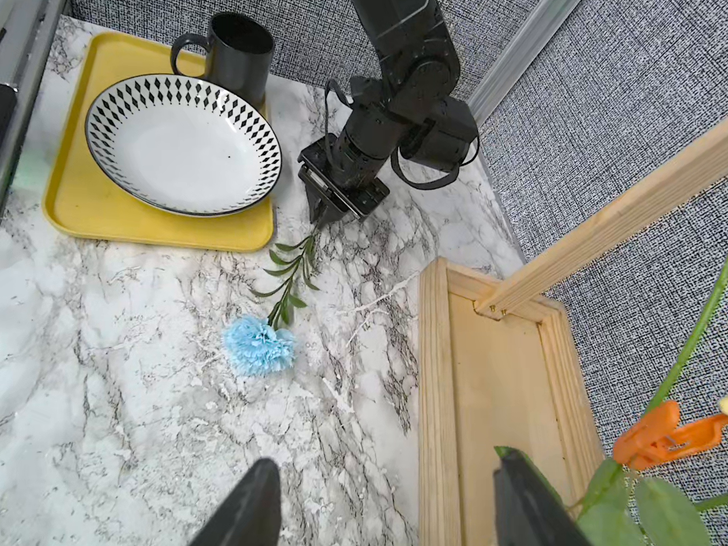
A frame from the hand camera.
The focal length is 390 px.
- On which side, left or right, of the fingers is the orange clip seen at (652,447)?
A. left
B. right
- B
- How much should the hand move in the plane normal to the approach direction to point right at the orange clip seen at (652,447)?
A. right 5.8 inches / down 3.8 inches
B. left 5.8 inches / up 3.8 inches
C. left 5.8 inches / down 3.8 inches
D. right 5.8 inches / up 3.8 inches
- A
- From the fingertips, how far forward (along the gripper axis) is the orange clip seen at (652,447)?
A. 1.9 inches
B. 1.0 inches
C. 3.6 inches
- C
